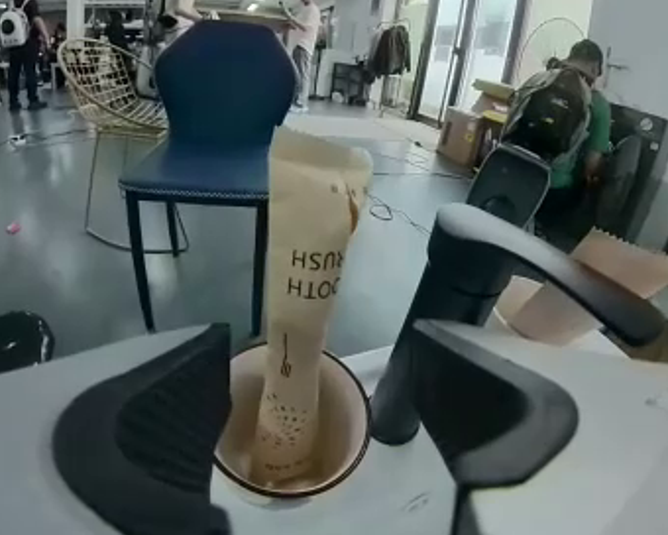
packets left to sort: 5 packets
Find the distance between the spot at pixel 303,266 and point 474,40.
4323 mm.
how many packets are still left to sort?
There are 5 packets left to sort.
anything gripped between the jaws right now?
no, jaws look open
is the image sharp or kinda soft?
a bit soft and grainy
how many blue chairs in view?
one
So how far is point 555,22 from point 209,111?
3442 mm.
